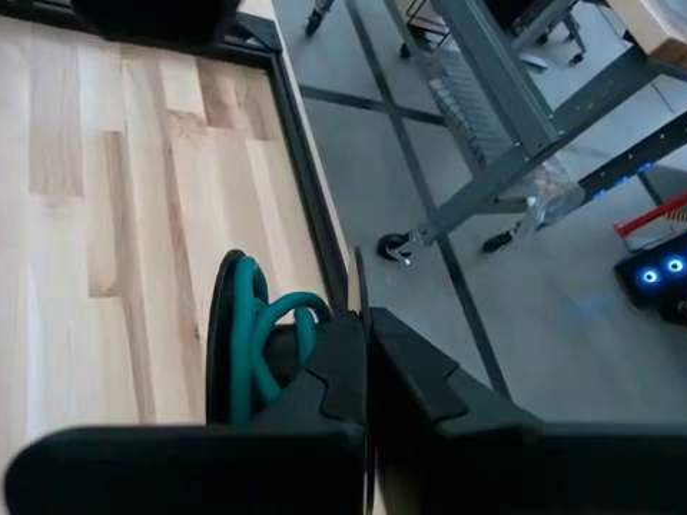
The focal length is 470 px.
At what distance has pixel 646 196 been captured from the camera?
3116 millimetres

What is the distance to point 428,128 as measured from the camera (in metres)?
2.26

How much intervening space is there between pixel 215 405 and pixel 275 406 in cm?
4.2

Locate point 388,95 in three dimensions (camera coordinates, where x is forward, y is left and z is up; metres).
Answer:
(2.237, -0.213, 0.782)

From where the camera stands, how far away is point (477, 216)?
2.11 metres

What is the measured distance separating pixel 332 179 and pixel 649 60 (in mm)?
1034

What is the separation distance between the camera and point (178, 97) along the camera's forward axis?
0.52m

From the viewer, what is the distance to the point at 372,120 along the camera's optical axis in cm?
206.8

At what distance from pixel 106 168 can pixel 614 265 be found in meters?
2.63

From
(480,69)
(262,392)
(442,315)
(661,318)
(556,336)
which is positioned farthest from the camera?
(661,318)

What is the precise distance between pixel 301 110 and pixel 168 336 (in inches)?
13.89

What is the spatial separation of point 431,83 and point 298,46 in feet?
2.67

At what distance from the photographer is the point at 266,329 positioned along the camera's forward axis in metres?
0.10

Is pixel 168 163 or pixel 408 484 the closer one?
pixel 408 484

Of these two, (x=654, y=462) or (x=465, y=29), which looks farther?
(x=465, y=29)

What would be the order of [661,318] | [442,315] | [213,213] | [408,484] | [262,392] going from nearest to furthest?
[408,484], [262,392], [213,213], [442,315], [661,318]

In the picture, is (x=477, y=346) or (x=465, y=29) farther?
(x=477, y=346)

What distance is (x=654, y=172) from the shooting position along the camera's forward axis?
3.38 meters

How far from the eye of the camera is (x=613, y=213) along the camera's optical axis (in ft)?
9.11

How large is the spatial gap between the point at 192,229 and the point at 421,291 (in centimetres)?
132.9

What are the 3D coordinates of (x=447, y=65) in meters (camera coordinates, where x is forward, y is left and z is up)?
(1.610, -0.354, 0.663)

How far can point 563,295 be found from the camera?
6.988 ft

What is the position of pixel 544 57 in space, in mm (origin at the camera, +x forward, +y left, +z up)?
(3354, -1422, 1419)
